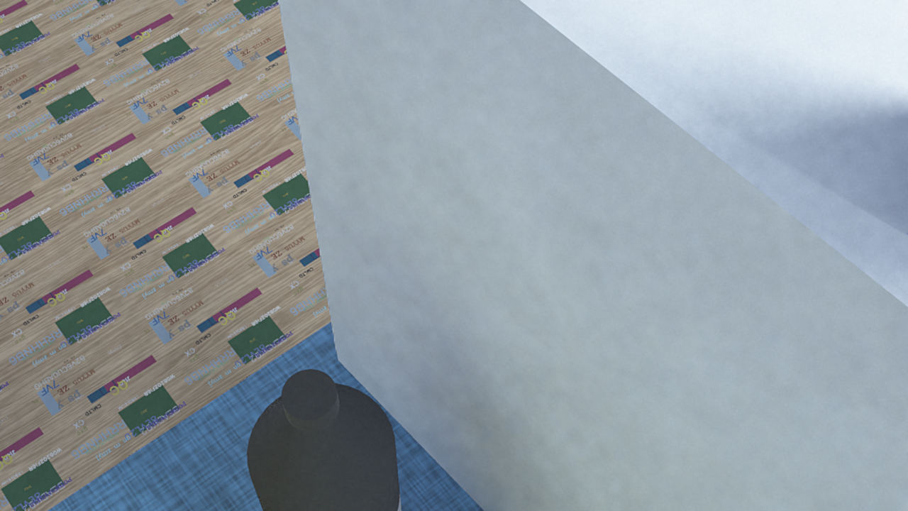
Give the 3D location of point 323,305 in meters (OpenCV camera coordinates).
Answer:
(-0.202, 0.077, 1.882)

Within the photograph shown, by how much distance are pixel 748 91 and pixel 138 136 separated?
5.679ft

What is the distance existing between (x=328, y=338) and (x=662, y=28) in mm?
612

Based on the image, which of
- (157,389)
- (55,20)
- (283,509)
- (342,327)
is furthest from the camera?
(55,20)

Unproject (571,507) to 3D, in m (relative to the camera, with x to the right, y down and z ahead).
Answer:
(0.075, 0.161, 0.779)

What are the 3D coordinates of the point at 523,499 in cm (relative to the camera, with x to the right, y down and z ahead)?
(4.9, 16.9, 84.7)

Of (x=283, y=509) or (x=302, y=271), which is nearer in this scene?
(x=283, y=509)

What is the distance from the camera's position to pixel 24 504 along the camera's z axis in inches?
67.46

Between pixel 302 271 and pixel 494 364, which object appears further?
pixel 302 271

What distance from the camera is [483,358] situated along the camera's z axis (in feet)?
2.418

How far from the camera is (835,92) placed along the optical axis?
44.2 cm

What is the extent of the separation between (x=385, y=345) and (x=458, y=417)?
7.7 centimetres

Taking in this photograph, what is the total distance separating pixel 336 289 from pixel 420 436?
148mm

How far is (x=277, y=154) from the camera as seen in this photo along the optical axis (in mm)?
2029

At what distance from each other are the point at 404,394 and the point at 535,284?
0.329 metres

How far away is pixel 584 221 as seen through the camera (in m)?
0.531

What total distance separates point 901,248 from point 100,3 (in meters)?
2.008

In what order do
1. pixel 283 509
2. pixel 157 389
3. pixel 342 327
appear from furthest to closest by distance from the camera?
pixel 157 389
pixel 342 327
pixel 283 509

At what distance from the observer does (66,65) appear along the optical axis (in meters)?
2.123

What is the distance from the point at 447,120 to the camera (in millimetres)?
576

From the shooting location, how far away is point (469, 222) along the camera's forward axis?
628 mm

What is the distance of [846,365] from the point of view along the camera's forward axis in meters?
0.443

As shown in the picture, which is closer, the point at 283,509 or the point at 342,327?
the point at 283,509
